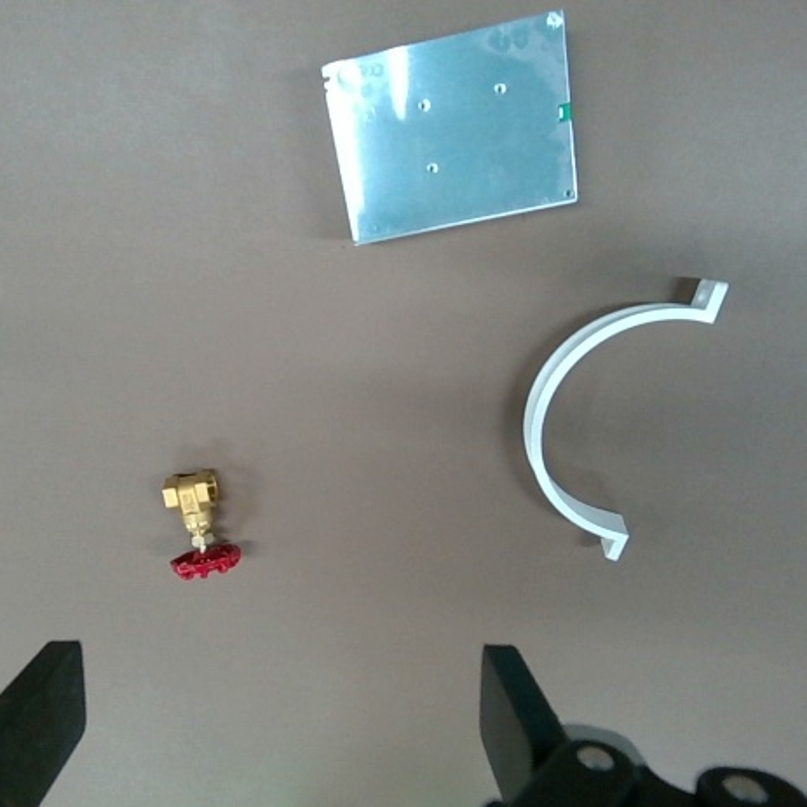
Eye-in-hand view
### The curved white strip or the silver plate, which one's closer?
The silver plate.

